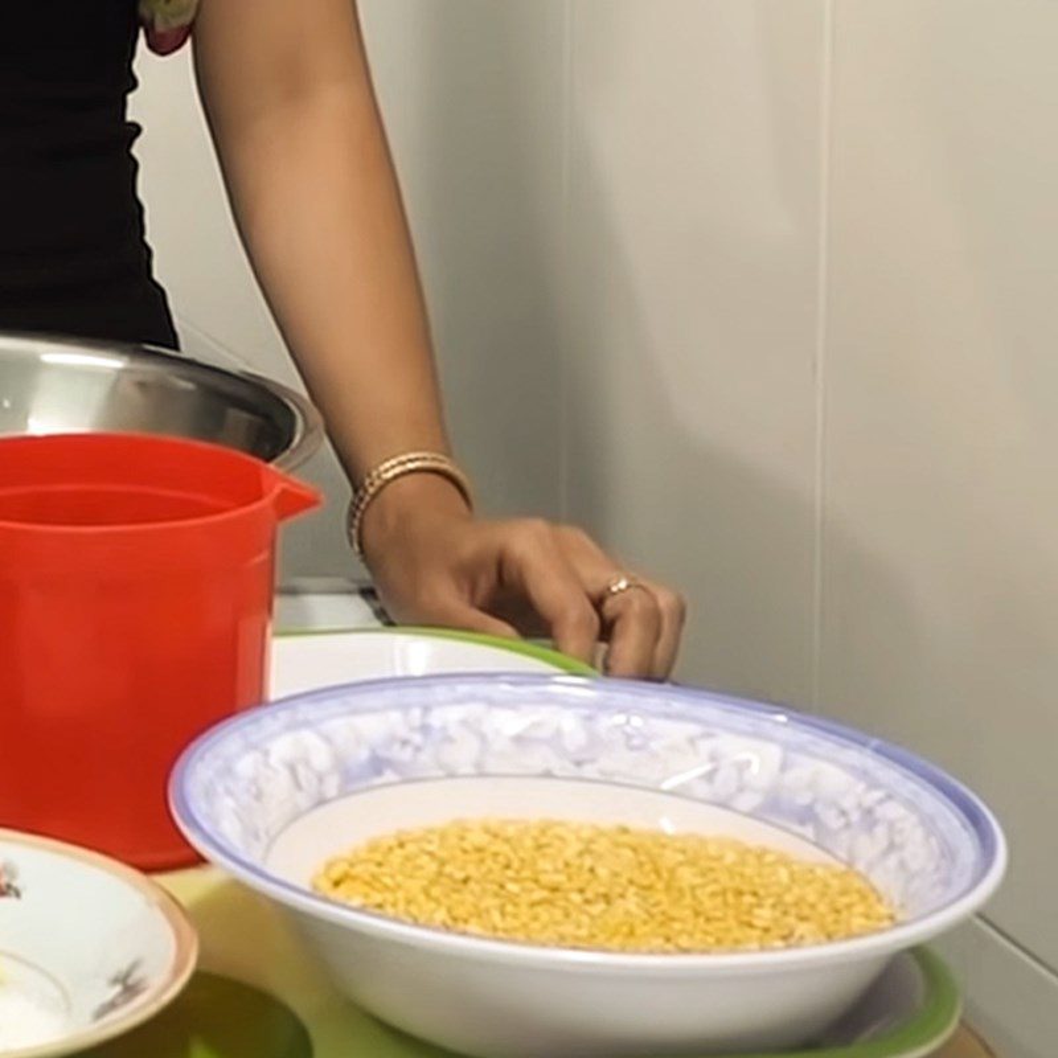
how far is the gold bangle bracelet at 392,476 from pixel 922,199 in real life
Round it.
Answer:
About 0.3m
how far is pixel 352,701 from pixel 706,295 in real life
Round it.
Answer:
About 0.7m
distance camera the gold bangle bracelet at 392,476
Round it.
Answer:
About 1.4m
